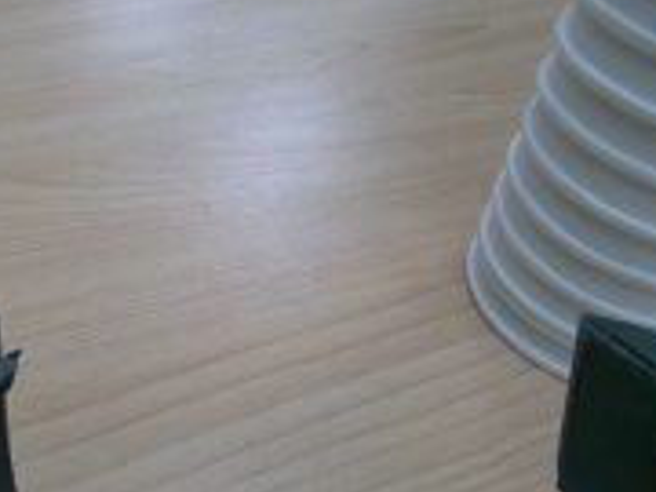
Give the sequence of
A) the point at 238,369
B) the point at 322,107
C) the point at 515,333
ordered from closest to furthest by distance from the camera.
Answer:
1. the point at 238,369
2. the point at 515,333
3. the point at 322,107

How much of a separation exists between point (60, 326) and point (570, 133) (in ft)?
0.488

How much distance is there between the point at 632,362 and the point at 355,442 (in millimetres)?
130

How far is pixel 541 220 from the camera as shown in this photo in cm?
23.2

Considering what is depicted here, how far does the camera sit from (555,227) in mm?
228

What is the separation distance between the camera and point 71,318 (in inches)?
8.93

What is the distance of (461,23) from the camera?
42.9 centimetres

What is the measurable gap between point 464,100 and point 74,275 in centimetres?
20.1

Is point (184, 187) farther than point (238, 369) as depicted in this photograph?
Yes

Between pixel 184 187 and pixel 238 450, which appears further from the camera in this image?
pixel 184 187

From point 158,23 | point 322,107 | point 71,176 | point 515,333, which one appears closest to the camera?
point 515,333

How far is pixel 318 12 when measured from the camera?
41.4 centimetres

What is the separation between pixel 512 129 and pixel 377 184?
79 millimetres

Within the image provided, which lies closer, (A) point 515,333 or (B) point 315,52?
(A) point 515,333

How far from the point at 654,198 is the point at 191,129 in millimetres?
175

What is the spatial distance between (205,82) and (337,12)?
0.102 metres

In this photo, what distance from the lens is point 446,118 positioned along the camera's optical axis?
0.354 metres

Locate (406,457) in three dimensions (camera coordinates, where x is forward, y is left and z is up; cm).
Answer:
(21.3, -2.0, -5.7)

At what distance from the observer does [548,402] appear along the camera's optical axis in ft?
0.782

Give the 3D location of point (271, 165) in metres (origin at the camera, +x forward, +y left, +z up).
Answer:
(0.306, 0.023, 0.030)

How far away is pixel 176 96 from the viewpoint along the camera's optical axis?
0.333 metres

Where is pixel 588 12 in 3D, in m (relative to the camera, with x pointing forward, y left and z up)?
(0.212, -0.062, 0.056)

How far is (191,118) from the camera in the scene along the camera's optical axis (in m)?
0.322
